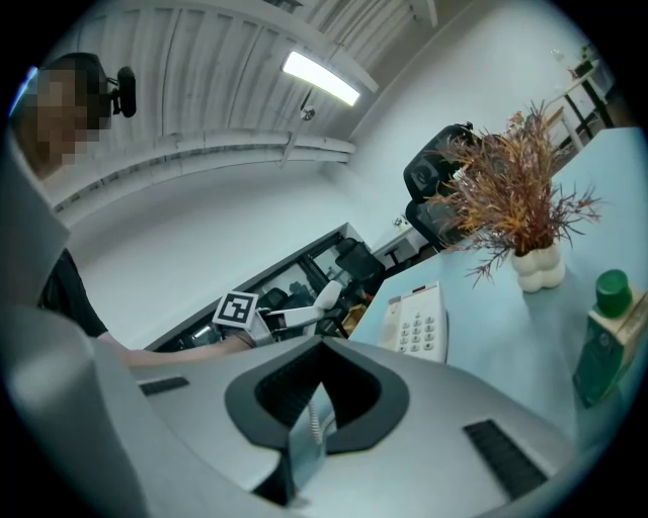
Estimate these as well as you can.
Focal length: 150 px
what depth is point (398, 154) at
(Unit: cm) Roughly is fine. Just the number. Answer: 203
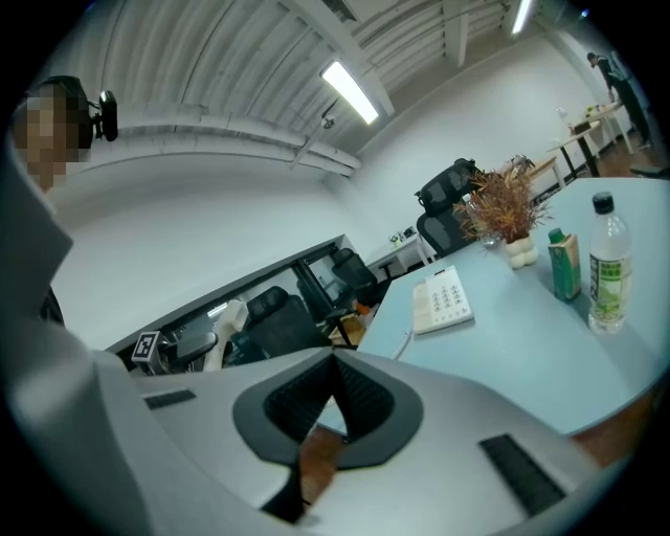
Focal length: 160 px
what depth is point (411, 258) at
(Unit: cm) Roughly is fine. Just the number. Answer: 280
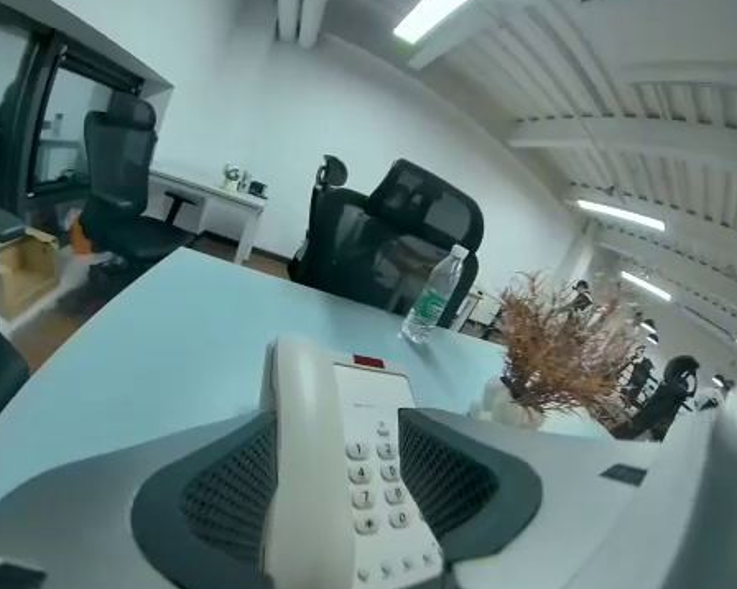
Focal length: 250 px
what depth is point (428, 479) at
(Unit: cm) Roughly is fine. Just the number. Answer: 9
